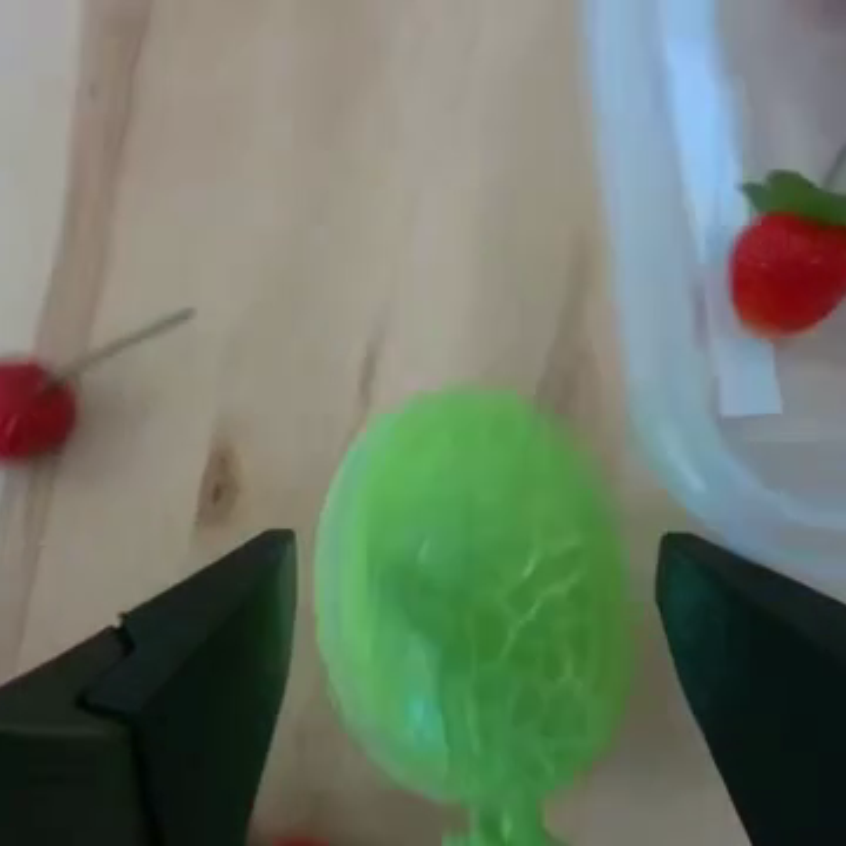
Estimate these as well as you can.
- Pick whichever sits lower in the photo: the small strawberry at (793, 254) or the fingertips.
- In the photo, the fingertips appear lower than the small strawberry at (793, 254).
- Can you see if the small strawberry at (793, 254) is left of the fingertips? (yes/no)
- no
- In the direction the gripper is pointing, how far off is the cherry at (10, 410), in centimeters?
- 4.7 centimeters along the approach axis.
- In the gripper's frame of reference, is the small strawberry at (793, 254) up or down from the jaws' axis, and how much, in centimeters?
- Move 3.8 centimeters up.
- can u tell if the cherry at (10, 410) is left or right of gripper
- Hmm, left.
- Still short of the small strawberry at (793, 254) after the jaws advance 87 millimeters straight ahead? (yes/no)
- no
